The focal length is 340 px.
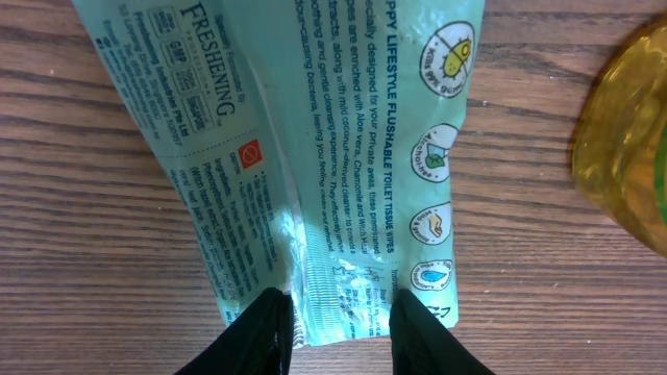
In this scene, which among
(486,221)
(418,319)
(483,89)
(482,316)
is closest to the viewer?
(418,319)

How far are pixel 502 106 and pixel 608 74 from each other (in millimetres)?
29

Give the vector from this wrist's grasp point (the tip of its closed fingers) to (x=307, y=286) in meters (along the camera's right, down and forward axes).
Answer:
(-0.007, -0.003, 0.009)

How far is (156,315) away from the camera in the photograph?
0.406ft

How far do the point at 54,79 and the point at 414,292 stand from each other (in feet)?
0.37

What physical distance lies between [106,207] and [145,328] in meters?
0.05

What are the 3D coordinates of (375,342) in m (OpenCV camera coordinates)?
(0.017, 0.063, 0.139)

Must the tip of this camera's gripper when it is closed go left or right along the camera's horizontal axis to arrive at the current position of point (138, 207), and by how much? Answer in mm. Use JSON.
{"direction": "left", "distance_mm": 59}

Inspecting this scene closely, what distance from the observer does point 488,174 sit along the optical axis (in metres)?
0.11

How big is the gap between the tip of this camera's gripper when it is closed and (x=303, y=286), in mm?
13

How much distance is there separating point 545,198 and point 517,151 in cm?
2.2

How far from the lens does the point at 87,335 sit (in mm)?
126

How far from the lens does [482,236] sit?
0.390ft

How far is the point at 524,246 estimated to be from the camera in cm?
12.2

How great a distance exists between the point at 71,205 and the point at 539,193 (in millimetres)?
148

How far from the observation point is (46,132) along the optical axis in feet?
0.30

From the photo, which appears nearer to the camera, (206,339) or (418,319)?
(418,319)

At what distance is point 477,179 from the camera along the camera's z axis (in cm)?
10.8

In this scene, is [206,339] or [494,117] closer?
[494,117]

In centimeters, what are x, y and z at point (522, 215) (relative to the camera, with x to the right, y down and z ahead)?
(6.5, 0.9, 11.6)

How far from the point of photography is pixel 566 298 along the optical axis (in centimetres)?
13.7

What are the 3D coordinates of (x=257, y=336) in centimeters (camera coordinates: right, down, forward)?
(-1.6, 3.1, 7.0)

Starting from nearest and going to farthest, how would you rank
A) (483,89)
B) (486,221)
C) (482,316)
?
1. (483,89)
2. (486,221)
3. (482,316)

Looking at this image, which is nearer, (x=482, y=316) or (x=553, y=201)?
(x=553, y=201)

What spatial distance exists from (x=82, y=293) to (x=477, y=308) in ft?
0.48

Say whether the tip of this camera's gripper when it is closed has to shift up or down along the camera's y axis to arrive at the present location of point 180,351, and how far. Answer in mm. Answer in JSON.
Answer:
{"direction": "down", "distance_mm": 31}

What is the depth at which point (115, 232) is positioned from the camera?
10.6cm
